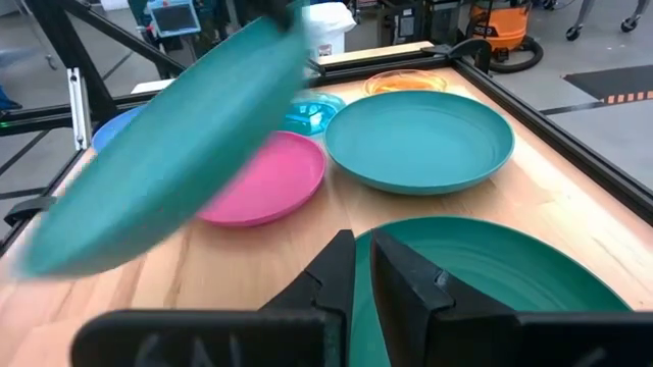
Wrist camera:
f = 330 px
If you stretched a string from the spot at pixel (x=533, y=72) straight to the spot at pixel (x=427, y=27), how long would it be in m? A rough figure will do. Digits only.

0.89

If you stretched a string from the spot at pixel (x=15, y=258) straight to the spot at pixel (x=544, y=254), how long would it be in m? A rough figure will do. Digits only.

0.57

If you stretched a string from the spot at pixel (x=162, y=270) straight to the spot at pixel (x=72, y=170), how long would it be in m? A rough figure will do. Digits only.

0.30

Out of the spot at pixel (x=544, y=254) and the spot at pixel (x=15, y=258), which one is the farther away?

spot at pixel (x=15, y=258)

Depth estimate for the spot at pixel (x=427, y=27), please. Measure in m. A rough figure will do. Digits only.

2.62

